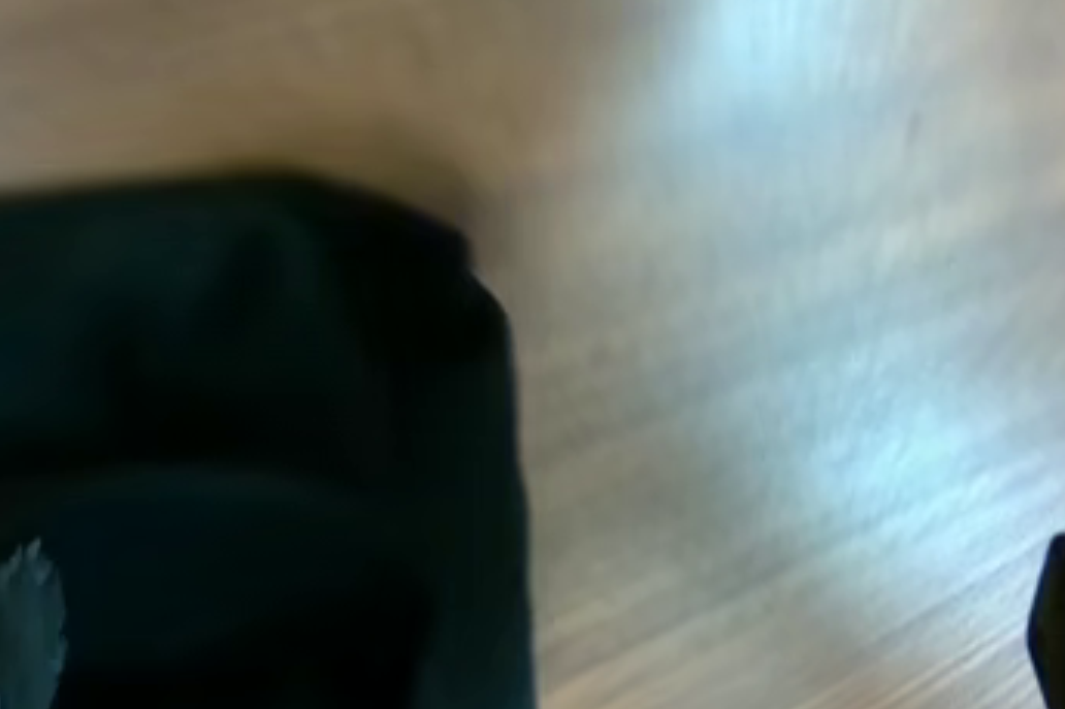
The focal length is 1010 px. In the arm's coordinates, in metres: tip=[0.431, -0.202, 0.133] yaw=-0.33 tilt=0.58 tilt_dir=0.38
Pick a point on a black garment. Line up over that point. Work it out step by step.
Black garment: at (165, 379)
Where the gripper would land: (269, 326)
Error right in the picture ~ -0.021 m
Error up in the picture ~ -0.010 m
Picture right, in the arm's axes = (cos(yaw), sin(yaw)) = (cos(-0.33), sin(-0.33)) = (0.946, -0.324)
Picture up, in the arm's axes = (-sin(yaw), cos(yaw)) = (0.324, 0.946)
Move = error right * picture right + error up * picture up = -0.021 * (0.946, -0.324) + (-0.010) * (0.324, 0.946) = (-0.023, -0.003) m
Goal = tip + move = (0.431, -0.202) + (-0.023, -0.003) = (0.408, -0.205) m
Distance to move = sqrt((-0.023)**2 + (-0.003)**2) = 0.023 m
Lined up already (within 0.02 m)? 0.023 >= 0.02, so no
